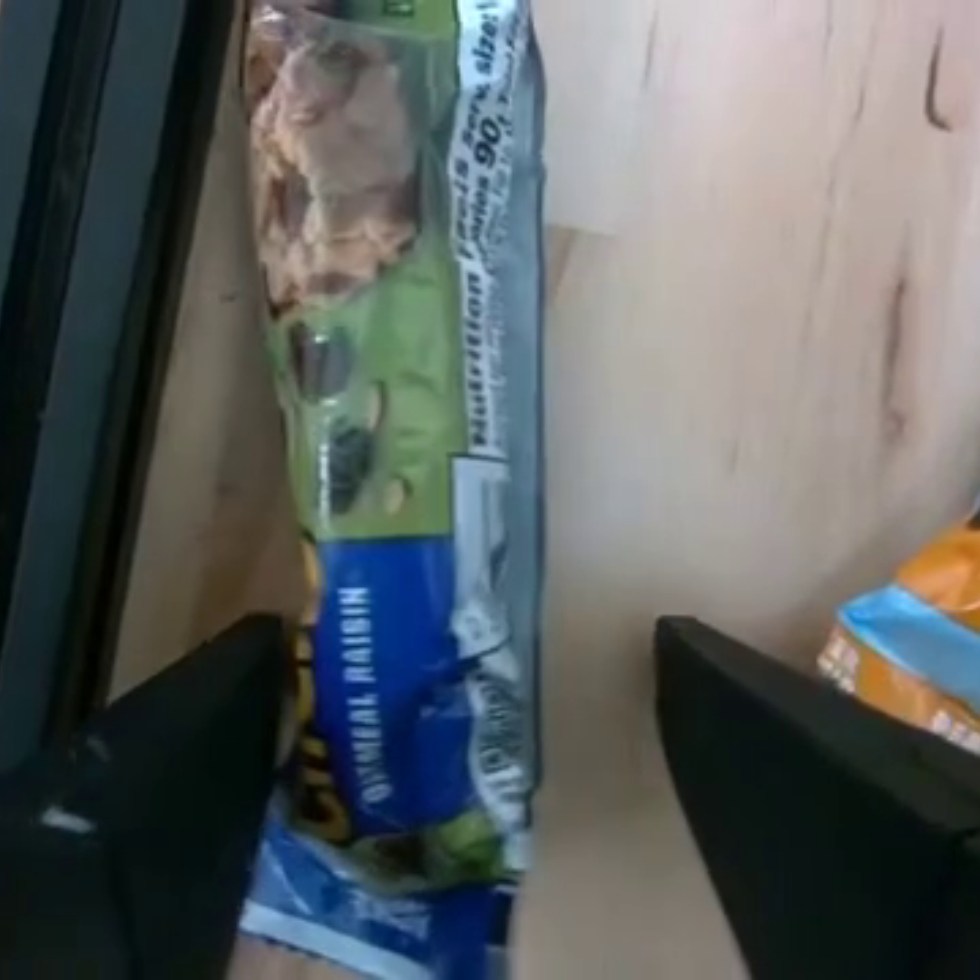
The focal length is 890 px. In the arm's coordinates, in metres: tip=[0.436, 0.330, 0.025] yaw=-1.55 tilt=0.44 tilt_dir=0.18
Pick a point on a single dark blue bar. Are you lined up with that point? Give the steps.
Single dark blue bar: pixel (396, 464)
Going straight down, the gripper lands at: (470, 652)
Gap right in the picture ≈ -0.007 m
Gap up in the picture ≈ 0.020 m
Picture right, in the arm's axes = (cos(yaw), sin(yaw)) = (cos(-1.55), sin(-1.55)) = (0.021, -1.000)
Picture up, in the arm's axes = (-sin(yaw), cos(yaw)) = (1.000, 0.021)
Move = gap right × picture right + gap up × picture up = -0.007 × (0.021, -1.000) + 0.020 × (1.000, 0.021) = (0.020, 0.007) m
Target = tip + move = (0.436, 0.330) + (0.020, 0.007) = (0.456, 0.337) m
Distance to move = √(0.020² + 0.007²) = 0.021 m
Lined up (within 0.02 m)? 0.021 ≥ 0.02, so no
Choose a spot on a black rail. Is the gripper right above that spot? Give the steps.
Black rail: pixel (31, 409)
Going straight down, the gripper lands at: (470, 652)
Gap right in the picture ≈ -0.046 m
Gap up in the picture ≈ 0.028 m
Picture right, in the arm's axes = (cos(yaw), sin(yaw)) = (cos(-1.55), sin(-1.55)) = (0.021, -1.000)
Picture up, in the arm's axes = (-sin(yaw), cos(yaw)) = (1.000, 0.021)
Move = gap right × picture right + gap up × picture up = -0.046 × (0.021, -1.000) + 0.028 × (1.000, 0.021) = (0.027, 0.047) m
Target = tip + move = (0.436, 0.330) + (0.027, 0.047) = (0.463, 0.377) m
Distance to move = √(0.027² + 0.047²) = 0.054 m
Lined up (within 0.02 m)? 0.054 ≥ 0.02, so no
